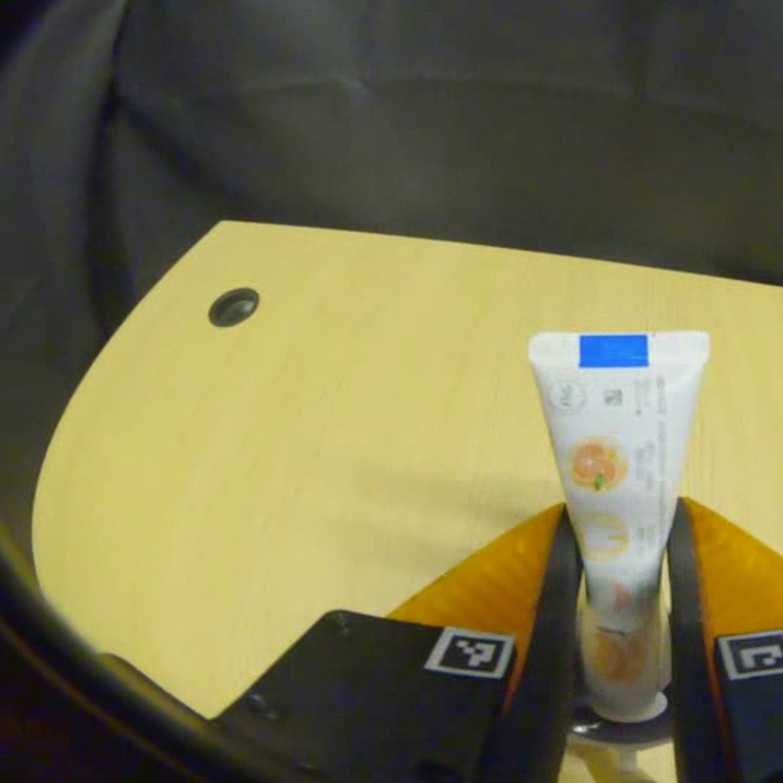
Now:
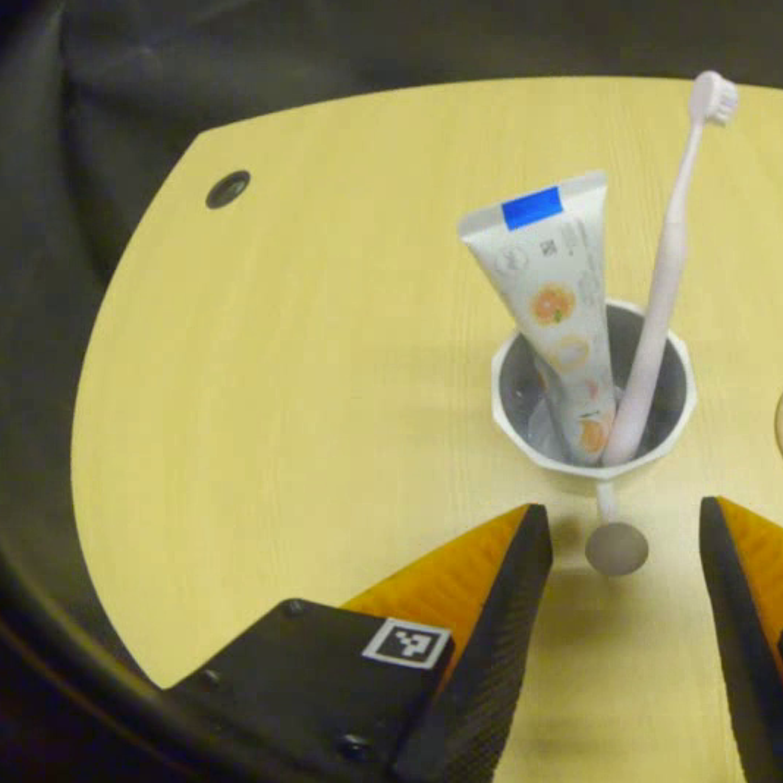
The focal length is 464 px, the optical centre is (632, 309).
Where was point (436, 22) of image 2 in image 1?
[481, 167]
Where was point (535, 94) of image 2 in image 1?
[571, 275]
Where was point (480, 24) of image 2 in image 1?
[527, 179]
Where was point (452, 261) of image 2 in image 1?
[445, 485]
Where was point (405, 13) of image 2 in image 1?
[451, 149]
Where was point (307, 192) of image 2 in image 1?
[311, 343]
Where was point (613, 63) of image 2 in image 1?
[659, 246]
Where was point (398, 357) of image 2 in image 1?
[375, 580]
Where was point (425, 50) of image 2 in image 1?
[466, 196]
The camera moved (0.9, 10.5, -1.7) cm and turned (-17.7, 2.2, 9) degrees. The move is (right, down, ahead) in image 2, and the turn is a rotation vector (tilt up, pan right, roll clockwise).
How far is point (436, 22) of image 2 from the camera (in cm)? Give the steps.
In image 1: (481, 167)
Lens distortion: too large to triangulate
Depth by eye ≈ 44.2 cm
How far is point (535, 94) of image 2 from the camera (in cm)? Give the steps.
In image 1: (571, 275)
Lens distortion: too large to triangulate
Depth by eye ≈ 48.4 cm
